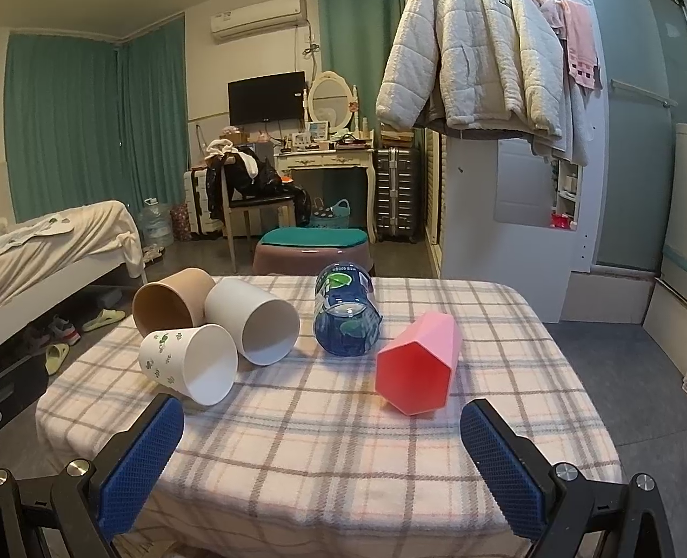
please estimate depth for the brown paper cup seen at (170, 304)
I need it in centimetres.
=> 39.3 centimetres
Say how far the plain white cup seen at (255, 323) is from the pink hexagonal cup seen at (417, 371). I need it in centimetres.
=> 17.3 centimetres
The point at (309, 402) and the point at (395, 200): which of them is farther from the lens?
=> the point at (395, 200)
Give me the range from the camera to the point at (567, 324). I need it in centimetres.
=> 131.3 centimetres
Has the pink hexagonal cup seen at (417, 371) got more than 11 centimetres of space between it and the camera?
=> yes
